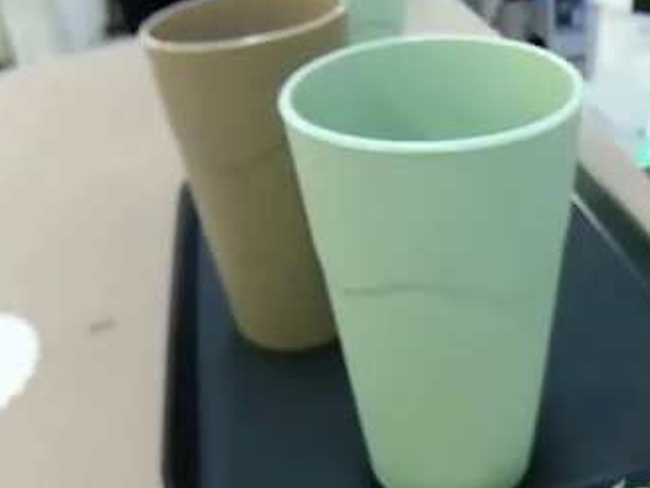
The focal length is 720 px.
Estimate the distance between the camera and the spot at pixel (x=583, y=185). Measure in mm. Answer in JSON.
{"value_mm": 437}
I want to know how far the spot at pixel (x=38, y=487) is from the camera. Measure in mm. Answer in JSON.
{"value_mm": 301}
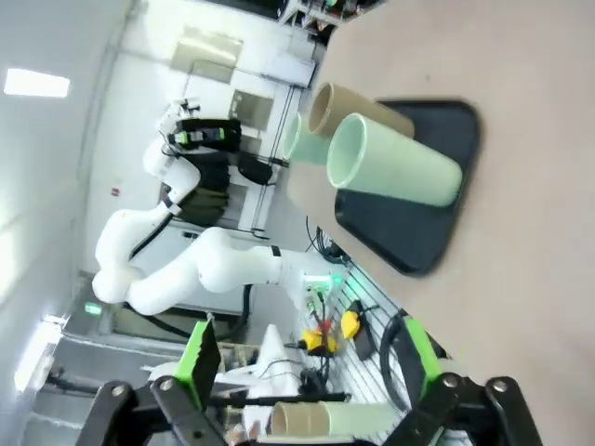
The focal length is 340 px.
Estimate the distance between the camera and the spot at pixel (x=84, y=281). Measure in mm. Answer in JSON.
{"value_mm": 4159}
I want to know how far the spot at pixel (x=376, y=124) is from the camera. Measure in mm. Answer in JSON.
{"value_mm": 355}
